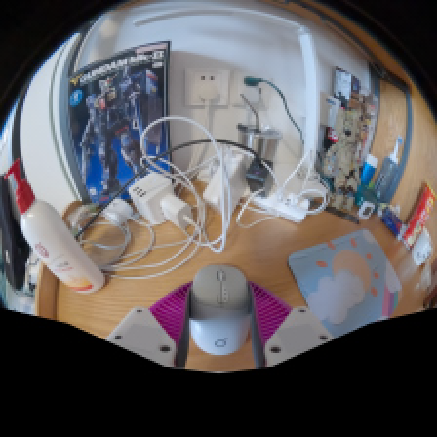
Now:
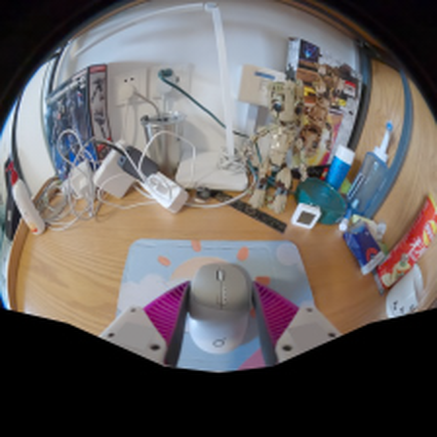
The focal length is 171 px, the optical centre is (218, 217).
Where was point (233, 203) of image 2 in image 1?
[325, 208]
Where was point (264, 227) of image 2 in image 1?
[349, 222]
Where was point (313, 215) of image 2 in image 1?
[370, 208]
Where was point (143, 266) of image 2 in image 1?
[311, 275]
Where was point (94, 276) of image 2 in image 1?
hidden
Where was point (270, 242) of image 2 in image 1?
[358, 232]
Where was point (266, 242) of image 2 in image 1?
[357, 232]
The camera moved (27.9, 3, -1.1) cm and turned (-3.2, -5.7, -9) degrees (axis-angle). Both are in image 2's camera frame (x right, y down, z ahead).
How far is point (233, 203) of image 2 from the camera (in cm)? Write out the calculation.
In image 1: (325, 208)
Lens distortion: too large to triangulate
Depth ≈ 35.3 cm
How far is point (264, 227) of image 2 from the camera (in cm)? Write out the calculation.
In image 1: (349, 222)
Lens distortion: too large to triangulate
Depth ≈ 32.0 cm
